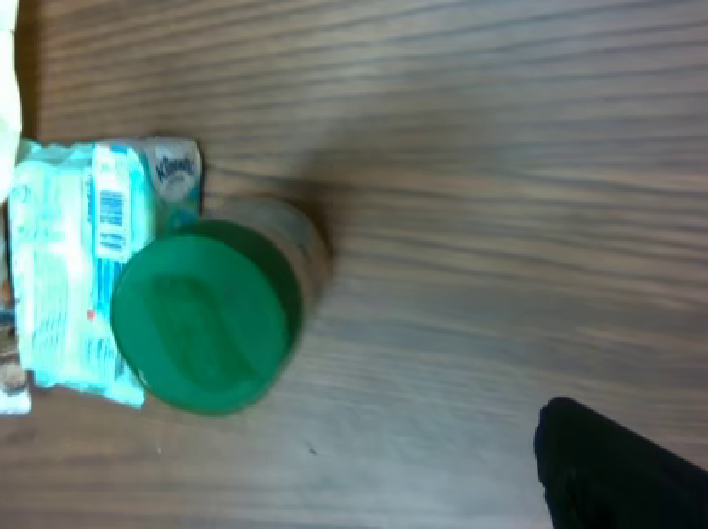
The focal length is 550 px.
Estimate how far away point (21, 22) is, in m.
0.277
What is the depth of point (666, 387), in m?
0.229
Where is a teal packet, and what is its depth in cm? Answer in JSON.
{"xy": [106, 195], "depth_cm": 22.7}
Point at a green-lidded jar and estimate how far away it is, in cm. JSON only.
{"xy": [216, 294], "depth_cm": 18.4}
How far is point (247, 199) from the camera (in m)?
0.255
